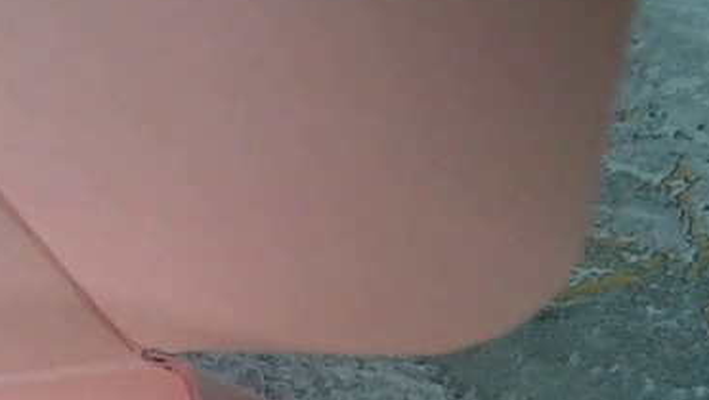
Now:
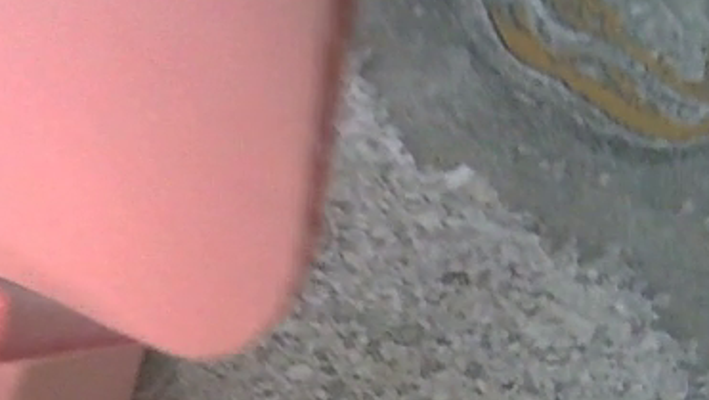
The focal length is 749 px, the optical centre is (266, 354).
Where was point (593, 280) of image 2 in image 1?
out of view
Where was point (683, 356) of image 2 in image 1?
out of view
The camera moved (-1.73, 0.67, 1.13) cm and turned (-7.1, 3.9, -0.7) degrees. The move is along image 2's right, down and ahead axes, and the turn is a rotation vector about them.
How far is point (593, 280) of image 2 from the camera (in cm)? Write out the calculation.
Match in image 1: out of view, so can't triangulate
Depth: about 9.5 cm
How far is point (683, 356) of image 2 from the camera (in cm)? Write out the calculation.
Match in image 1: out of view, so can't triangulate
Depth: about 9.3 cm
